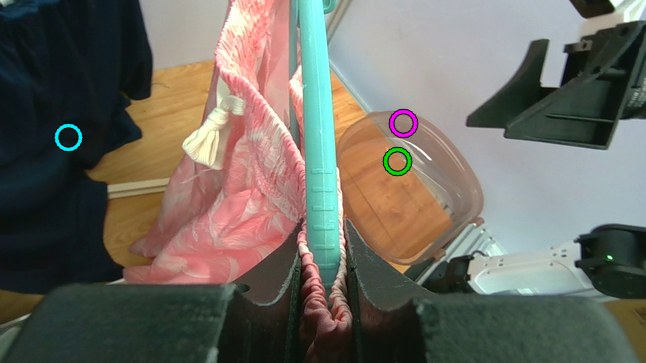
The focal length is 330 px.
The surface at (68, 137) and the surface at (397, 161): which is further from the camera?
The surface at (397, 161).
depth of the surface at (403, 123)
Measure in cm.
87.6 centimetres.
